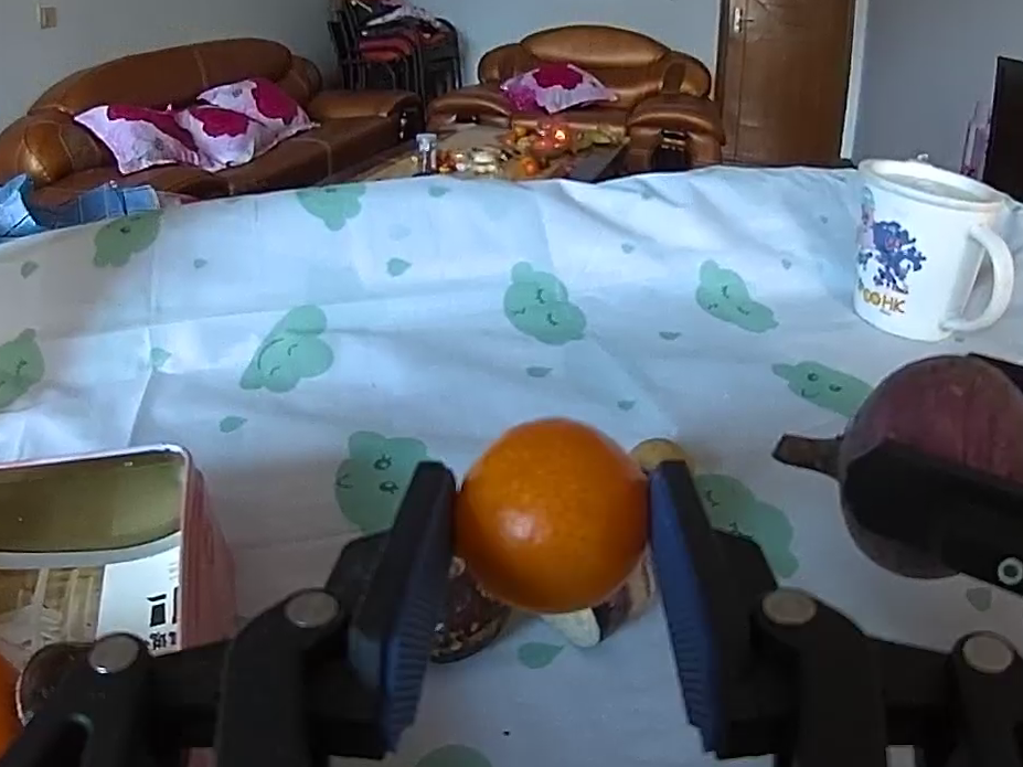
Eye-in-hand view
would the orange at (555, 509) be more than 1.7 centimeters across
(Y/N)

Y

